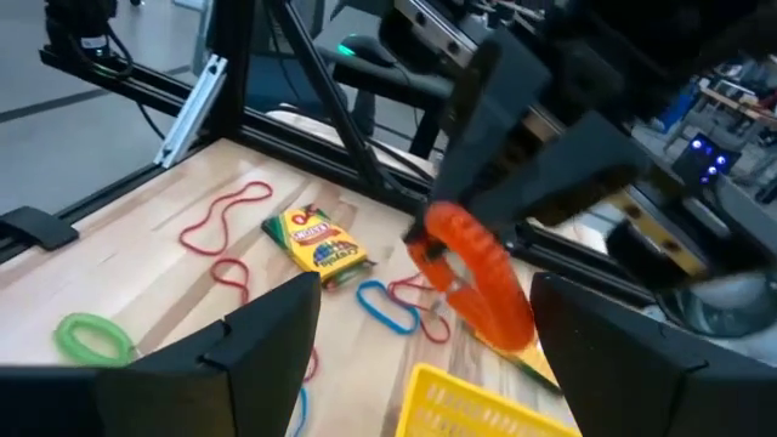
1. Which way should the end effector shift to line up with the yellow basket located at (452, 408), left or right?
right
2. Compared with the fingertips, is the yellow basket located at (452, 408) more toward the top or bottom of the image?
Bottom
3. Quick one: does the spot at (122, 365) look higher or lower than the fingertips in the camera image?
Lower
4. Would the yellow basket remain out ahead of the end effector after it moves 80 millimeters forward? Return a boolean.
True
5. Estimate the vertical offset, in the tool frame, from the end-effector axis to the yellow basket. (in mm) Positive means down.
173
